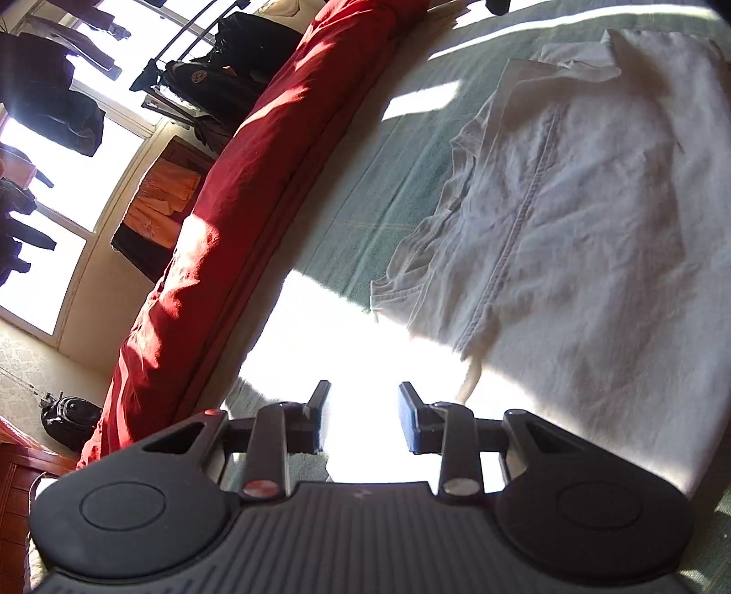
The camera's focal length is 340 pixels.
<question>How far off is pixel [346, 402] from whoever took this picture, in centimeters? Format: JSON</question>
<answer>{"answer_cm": 28.8}</answer>
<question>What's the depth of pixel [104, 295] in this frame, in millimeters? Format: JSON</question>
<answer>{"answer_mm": 1745}</answer>
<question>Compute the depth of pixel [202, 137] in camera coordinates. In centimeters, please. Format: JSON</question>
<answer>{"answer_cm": 149.6}</answer>
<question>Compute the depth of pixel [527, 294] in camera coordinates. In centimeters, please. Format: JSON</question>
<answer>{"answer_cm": 19.6}</answer>
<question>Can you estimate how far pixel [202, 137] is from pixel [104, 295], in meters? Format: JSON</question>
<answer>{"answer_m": 1.186}</answer>
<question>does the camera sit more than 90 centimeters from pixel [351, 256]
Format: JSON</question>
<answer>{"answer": false}</answer>
